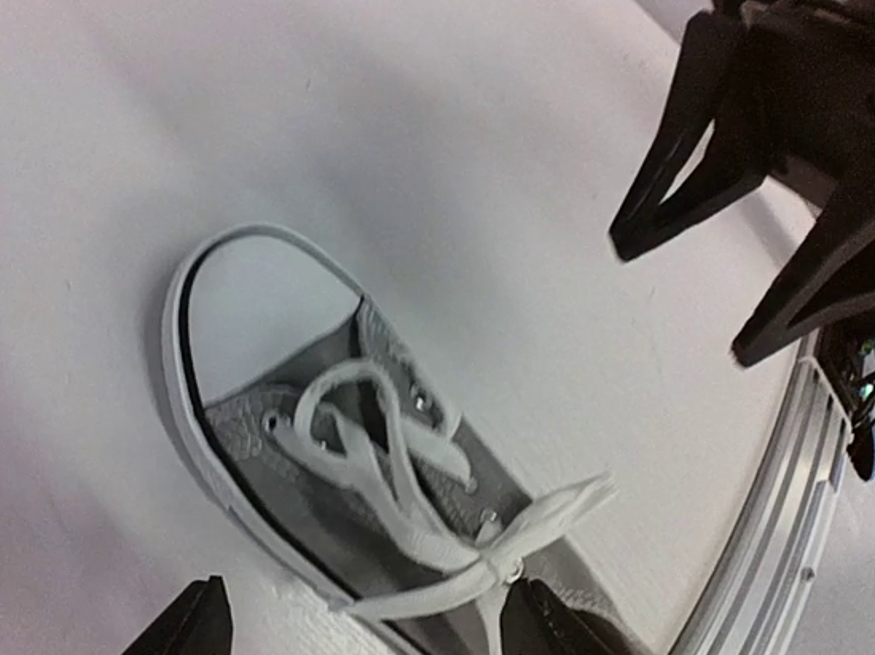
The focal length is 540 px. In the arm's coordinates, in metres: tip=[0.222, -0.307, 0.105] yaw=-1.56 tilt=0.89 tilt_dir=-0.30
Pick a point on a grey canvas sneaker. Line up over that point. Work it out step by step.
Grey canvas sneaker: pixel (317, 434)
Going straight down, the gripper lands at: (271, 570)
Error right in the picture ≈ 0.006 m
Error up in the picture ≈ 0.047 m
Picture right, in the arm's axes = (cos(yaw), sin(yaw)) = (cos(-1.56), sin(-1.56)) = (0.011, -1.000)
Picture up, in the arm's axes = (-sin(yaw), cos(yaw)) = (1.000, 0.011)
Move = error right × picture right + error up × picture up = 0.006 × (0.011, -1.000) + 0.047 × (1.000, 0.011) = (0.047, -0.005) m
Target = tip + move = (0.222, -0.307) + (0.047, -0.005) = (0.269, -0.312) m
Distance to move = √(0.047² + (-0.005)²) = 0.047 m
Lined up before moving (within 0.02 m)? 0.047 ≥ 0.02, so no
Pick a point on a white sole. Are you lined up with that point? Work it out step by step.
White sole: pixel (207, 466)
Going straight down, the gripper lands at: (271, 570)
Error right in the picture ≈ -0.027 m
Error up in the picture ≈ 0.037 m
Picture right, in the arm's axes = (cos(yaw), sin(yaw)) = (cos(-1.56), sin(-1.56)) = (0.011, -1.000)
Picture up, in the arm's axes = (-sin(yaw), cos(yaw)) = (1.000, 0.011)
Move = error right × picture right + error up × picture up = -0.027 × (0.011, -1.000) + 0.037 × (1.000, 0.011) = (0.037, 0.027) m
Target = tip + move = (0.222, -0.307) + (0.037, 0.027) = (0.259, -0.280) m
Distance to move = √(0.037² + 0.027²) = 0.046 m
Lined up (within 0.02 m)? 0.046 ≥ 0.02, so no
